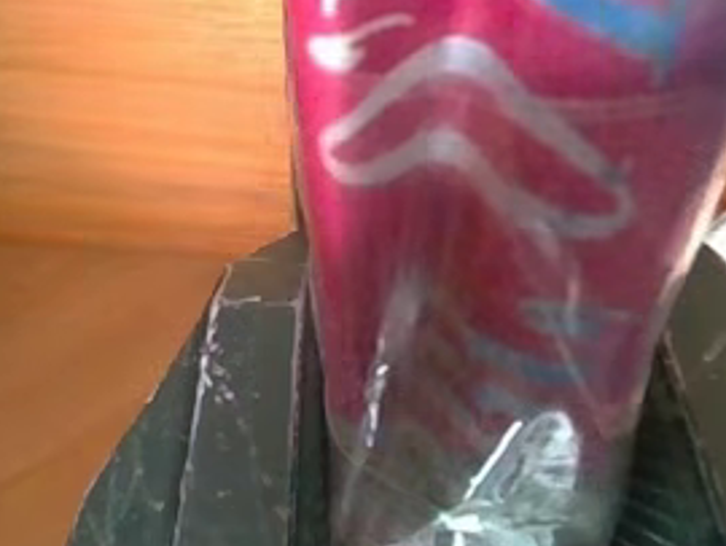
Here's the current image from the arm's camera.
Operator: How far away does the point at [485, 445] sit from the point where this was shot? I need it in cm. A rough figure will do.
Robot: The depth is 6 cm.
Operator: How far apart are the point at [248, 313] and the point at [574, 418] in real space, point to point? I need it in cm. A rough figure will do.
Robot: Looks like 2 cm.
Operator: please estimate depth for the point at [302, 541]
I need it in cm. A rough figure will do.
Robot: It's roughly 6 cm from the lens.
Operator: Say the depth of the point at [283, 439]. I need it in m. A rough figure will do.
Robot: Its depth is about 0.07 m.
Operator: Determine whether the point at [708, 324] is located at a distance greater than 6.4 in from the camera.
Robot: no
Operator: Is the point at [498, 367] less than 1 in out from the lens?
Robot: no
